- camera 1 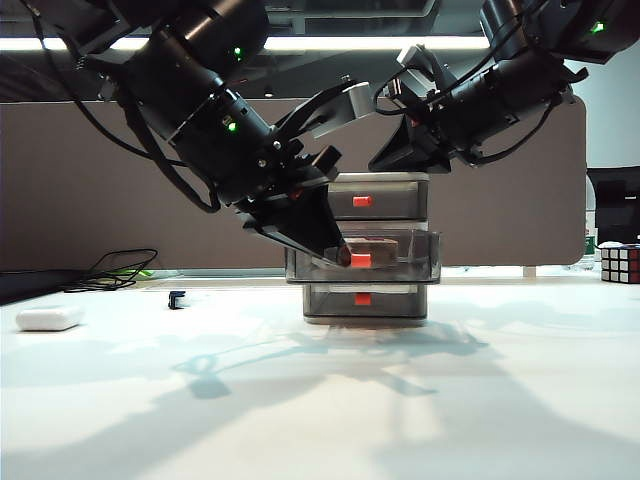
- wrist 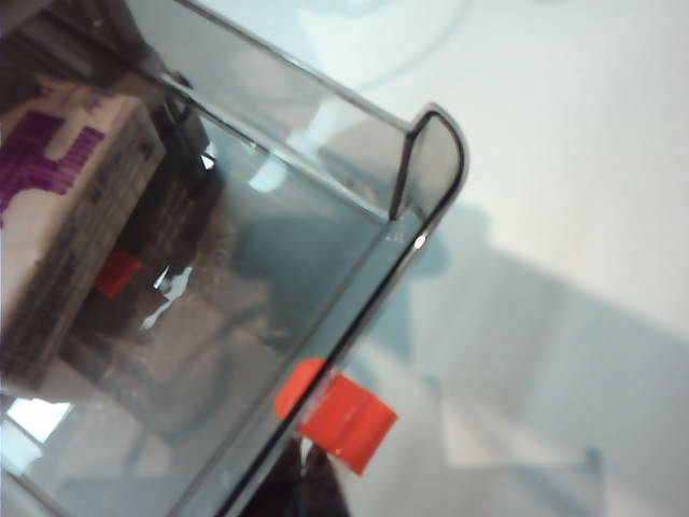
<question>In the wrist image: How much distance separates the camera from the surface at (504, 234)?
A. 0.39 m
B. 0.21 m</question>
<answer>B.</answer>
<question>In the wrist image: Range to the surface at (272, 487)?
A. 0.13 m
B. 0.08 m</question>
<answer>B.</answer>
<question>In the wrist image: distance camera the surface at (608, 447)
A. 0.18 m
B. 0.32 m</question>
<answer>A.</answer>
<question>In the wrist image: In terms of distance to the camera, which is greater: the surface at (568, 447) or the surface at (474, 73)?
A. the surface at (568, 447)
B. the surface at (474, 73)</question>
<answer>B.</answer>
